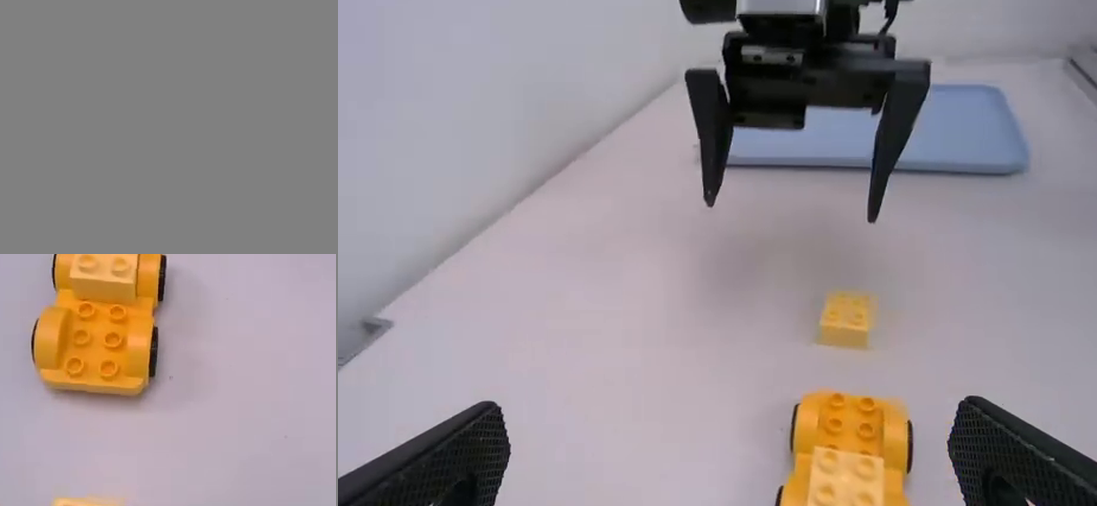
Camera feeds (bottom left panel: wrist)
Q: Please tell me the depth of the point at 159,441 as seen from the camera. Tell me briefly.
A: I'd say 21.1cm.
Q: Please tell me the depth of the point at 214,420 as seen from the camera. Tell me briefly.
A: I'd say 21.6cm.
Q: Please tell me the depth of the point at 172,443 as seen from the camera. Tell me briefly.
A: I'd say 21.1cm.
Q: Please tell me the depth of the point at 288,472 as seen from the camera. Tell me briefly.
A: I'd say 20.7cm.
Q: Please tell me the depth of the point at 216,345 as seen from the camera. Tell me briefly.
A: I'd say 23.4cm.
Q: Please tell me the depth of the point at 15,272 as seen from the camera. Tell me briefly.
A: I'd say 24.8cm.
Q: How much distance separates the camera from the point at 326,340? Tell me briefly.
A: It's roughly 23.9cm from the lens.
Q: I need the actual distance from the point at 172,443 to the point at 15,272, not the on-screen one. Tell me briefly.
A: Estimated: 14.1cm.
